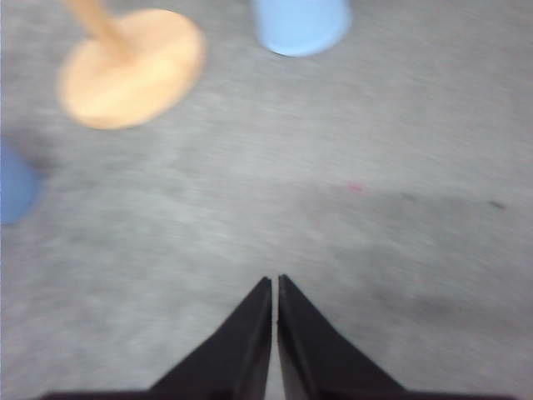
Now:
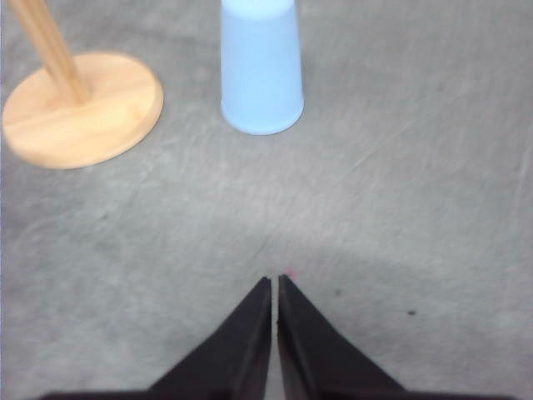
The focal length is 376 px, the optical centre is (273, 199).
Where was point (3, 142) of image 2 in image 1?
[69, 113]
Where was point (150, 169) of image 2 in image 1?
[202, 113]
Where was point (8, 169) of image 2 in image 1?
[78, 136]
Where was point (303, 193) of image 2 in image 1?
[361, 108]
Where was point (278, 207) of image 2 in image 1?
[335, 126]
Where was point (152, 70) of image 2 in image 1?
[191, 17]
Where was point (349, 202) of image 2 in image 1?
[414, 108]
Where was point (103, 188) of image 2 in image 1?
[162, 138]
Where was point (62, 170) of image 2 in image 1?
[124, 128]
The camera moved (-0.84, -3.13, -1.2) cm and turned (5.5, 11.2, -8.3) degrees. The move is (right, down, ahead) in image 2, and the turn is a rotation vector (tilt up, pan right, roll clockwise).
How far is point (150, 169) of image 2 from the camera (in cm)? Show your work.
Match in image 1: (202, 113)
Lens distortion: small
Corrected for the turn = (202, 113) rotated by (-5.5, -11.2, 8.3) degrees = (136, 132)
Parallax in y = 132 - 169 = -37 px
Pixels from centre = 132 - 199 = -67 px
Depth = (focal length * move down - pixels from centre * move ahead) / parallax = (376 * (-3.13) - (-67) * (-1.2)) / (-37) = (-1176.88 - 80.4) / (-37) = -1257.28 / (-37) = 34.0 cm
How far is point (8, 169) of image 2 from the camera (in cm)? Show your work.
Match in image 1: (78, 136)
Lens distortion: small
Corrected for the turn = (78, 136) rotated by (-5.5, -11.2, 8.3) degrees = (-12, 131)
Parallax in y = 131 - 169 = -38 px
Pixels from centre = 131 - 199 = -68 px
Depth = (focal length * move down - pixels from centre * move ahead) / parallax = (376 * (-3.13) - (-68) * (-1.2)) / (-38) = (-1176.88 - 81.6) / (-38) = -1258.48 / (-38) = 33.1 cm
